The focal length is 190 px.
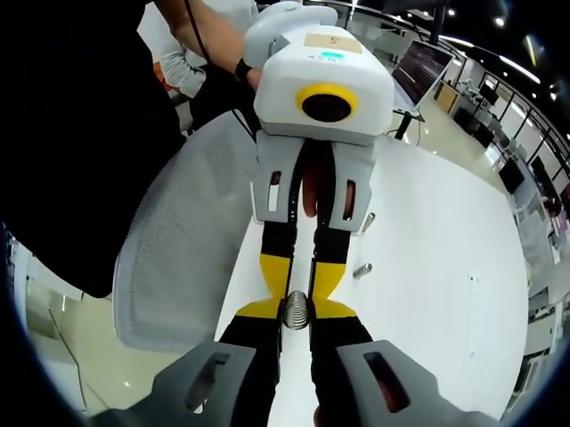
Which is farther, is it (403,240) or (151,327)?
(403,240)

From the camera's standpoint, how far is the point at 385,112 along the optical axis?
0.073 metres

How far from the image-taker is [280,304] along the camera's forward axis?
4.19 inches

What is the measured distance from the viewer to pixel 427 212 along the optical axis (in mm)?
406

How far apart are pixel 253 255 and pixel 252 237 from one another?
0.123 feet

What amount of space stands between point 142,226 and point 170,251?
75mm

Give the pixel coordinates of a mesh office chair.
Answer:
(178, 258)

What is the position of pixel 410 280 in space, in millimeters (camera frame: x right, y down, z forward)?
(239, 129, 315)

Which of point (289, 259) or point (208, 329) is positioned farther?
point (208, 329)

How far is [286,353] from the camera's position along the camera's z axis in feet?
0.810

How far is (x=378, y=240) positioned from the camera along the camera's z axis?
0.360 meters

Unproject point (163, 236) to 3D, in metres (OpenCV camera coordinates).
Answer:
(-0.203, 0.030, 0.245)

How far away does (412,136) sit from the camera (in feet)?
6.601

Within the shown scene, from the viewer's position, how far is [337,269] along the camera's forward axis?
121 mm

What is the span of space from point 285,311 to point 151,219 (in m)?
0.234

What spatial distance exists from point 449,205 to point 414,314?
14.24 inches

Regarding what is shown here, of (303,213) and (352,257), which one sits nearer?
(352,257)

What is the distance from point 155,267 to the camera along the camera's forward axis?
0.730ft
